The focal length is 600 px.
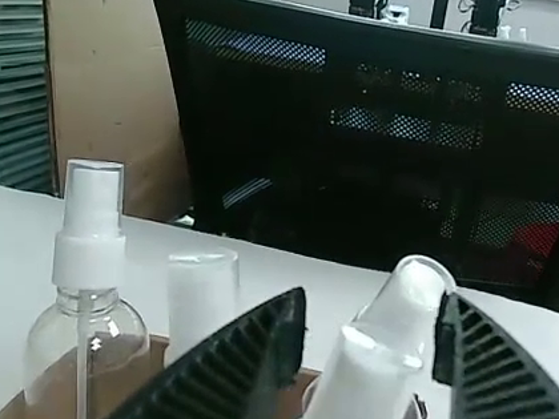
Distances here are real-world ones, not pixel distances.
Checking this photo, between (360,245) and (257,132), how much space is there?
0.163 meters

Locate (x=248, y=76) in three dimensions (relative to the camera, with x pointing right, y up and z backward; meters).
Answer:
(-0.028, 0.123, -0.566)

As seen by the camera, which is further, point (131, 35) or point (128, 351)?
point (131, 35)

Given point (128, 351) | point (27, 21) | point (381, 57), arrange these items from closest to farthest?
point (128, 351)
point (381, 57)
point (27, 21)

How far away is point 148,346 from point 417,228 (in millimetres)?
425

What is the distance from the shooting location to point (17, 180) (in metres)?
1.205

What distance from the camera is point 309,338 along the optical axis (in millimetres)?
402

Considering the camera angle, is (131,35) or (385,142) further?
(131,35)

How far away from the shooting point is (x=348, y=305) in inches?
17.65

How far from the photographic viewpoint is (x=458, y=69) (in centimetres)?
45.4

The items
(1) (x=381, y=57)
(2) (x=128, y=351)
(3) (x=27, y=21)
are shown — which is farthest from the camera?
(3) (x=27, y=21)

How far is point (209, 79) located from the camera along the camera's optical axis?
0.602 meters

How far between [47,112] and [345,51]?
0.906 m

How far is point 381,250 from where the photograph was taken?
63.7cm

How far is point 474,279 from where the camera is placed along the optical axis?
620mm

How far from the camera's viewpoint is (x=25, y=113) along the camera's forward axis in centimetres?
118.3

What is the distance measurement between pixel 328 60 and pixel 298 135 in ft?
0.338

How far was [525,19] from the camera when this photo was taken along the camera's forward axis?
1.916 meters

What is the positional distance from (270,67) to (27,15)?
29.74 inches

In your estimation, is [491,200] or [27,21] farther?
[27,21]

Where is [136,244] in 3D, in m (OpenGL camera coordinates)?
(-0.118, -0.029, -0.518)

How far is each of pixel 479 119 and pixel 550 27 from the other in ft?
5.421

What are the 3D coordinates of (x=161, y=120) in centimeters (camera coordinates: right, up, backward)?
(-29.4, 22.5, -156.4)
